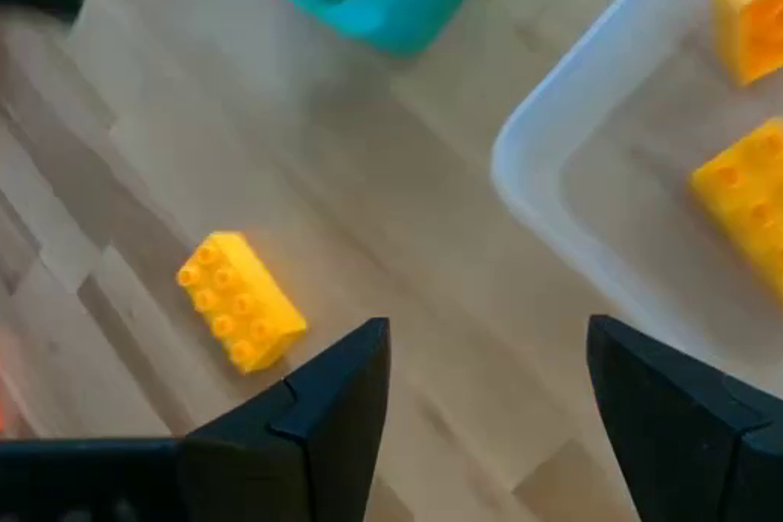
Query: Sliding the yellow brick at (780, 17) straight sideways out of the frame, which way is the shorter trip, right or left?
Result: right
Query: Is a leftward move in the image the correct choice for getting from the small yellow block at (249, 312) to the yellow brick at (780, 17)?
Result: no
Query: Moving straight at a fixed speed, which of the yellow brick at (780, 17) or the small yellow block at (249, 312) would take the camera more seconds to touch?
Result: the small yellow block
